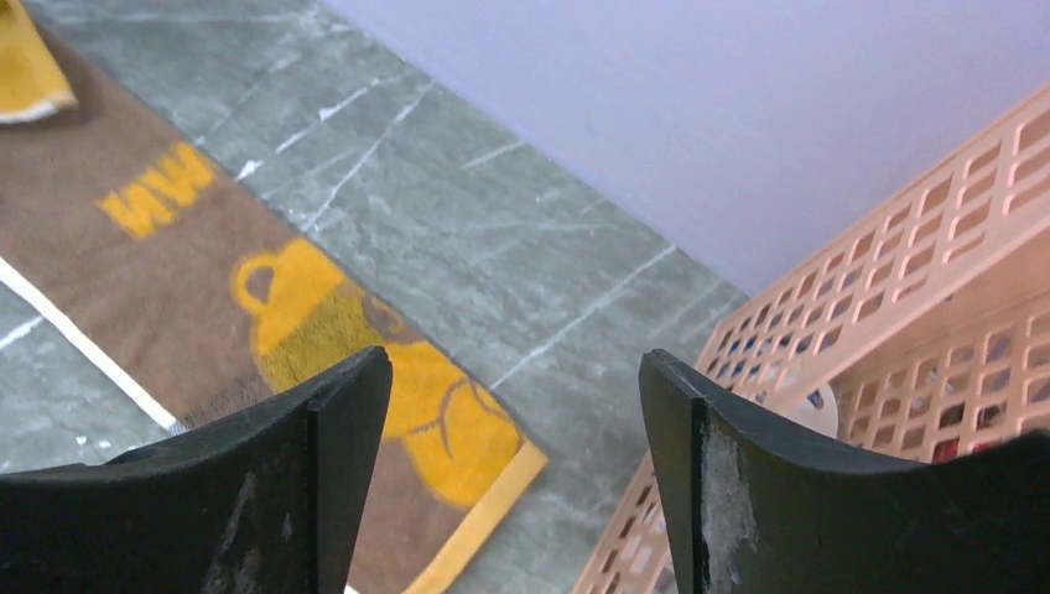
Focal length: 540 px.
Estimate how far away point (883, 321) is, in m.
0.203
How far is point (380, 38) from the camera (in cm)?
45.2
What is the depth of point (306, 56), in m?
0.424
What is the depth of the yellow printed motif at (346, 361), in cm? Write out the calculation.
True size ≈ 19.9 cm
Opposite edges: (236, 269), (492, 484)
Size in the image = √((492 − 236)² + (484 − 269)²) = 334 px
Depth = focal length × true size / size in the image = 540 × 19.9 / 334 = 32.2 cm
